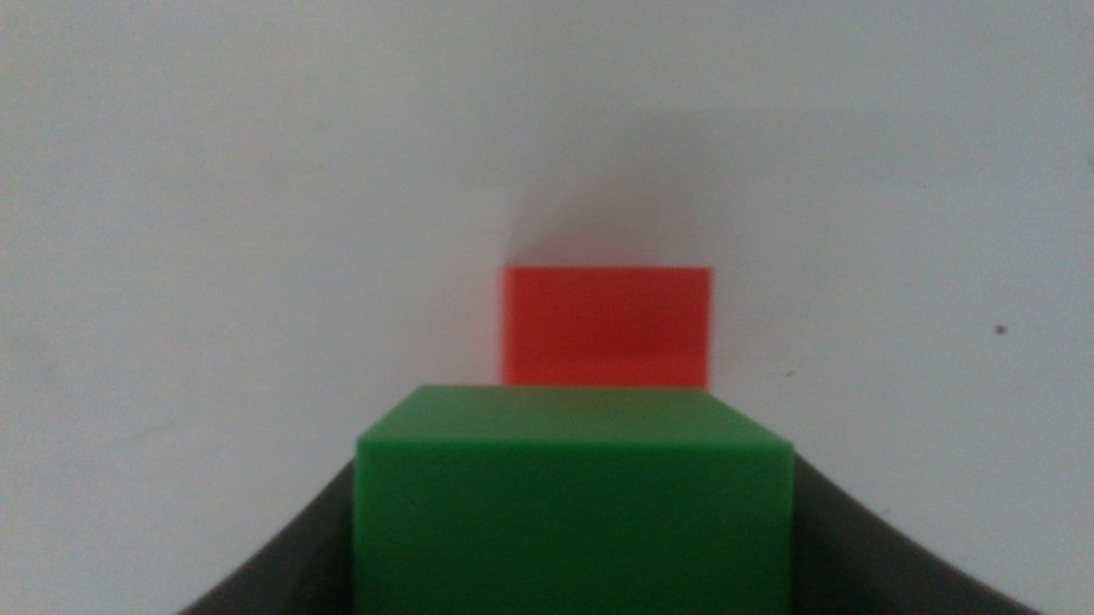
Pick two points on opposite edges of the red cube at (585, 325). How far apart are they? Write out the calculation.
Actual size ≈ 5.6 cm
Endpoints: (503, 324), (710, 328)
Apparent size = √((710 − 503)² + (328 − 324)²) = 207 px
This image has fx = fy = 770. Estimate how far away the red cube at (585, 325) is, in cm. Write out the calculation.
Distance from the camera = focal length × actual size ÷ apparent size = 770 × 5.6 ÷ 207 = 20.8 cm
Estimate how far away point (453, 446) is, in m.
0.10
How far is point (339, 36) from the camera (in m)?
0.22
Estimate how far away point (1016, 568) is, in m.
0.25
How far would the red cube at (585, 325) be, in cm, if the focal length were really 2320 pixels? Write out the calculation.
Distance from the camera = focal length × actual size ÷ apparent size = 2320 × 5.6 ÷ 207 = 62.8 cm
